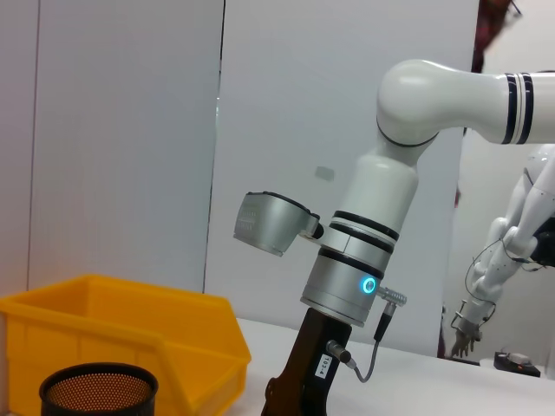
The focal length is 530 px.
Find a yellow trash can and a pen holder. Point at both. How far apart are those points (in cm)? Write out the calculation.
Yellow trash can: at (130, 334), depth: about 46.5 cm
Pen holder: at (97, 389), depth: about 42.6 cm
Gap across the image: about 3.8 cm
Depth gap = 46.5 - 42.6 = 3.9 cm
Total distance = sqrt(gap across the image^2 + depth gap^2) = sqrt(3.8^2 + 3.9^2) = 5.4 cm
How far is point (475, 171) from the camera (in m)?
2.518
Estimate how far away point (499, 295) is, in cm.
191.5
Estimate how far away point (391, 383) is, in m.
0.695
